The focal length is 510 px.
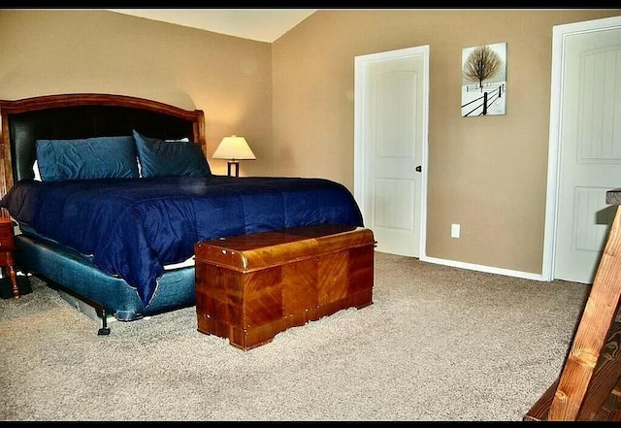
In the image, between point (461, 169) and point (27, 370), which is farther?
point (461, 169)

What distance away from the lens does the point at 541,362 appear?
2402mm

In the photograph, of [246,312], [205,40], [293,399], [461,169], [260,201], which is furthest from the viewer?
[205,40]

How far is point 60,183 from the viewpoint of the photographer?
11.6 ft

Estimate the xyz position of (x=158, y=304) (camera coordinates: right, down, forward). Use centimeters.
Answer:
(-82, 49, 276)

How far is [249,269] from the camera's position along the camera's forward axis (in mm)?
2451

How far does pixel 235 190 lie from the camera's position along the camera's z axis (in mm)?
3080

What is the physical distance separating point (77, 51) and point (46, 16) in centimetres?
33

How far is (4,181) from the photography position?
156 inches

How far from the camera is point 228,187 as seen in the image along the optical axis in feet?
10.4

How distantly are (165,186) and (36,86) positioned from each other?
5.94ft

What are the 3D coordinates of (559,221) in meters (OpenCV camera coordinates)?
(1.91, 0.06, 3.90)

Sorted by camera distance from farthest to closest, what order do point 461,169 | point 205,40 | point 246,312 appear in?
1. point 205,40
2. point 461,169
3. point 246,312

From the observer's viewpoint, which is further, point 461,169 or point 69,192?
point 461,169

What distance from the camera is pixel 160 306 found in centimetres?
277

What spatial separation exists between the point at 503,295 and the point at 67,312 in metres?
2.86

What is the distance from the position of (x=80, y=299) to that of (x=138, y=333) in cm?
46

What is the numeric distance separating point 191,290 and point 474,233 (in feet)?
8.34

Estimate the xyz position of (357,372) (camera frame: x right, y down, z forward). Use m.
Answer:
(0.21, 0.71, 2.28)

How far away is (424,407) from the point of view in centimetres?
197

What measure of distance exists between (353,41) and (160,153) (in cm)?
222

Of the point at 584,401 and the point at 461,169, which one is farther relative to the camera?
the point at 461,169

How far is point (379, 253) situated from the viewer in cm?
500
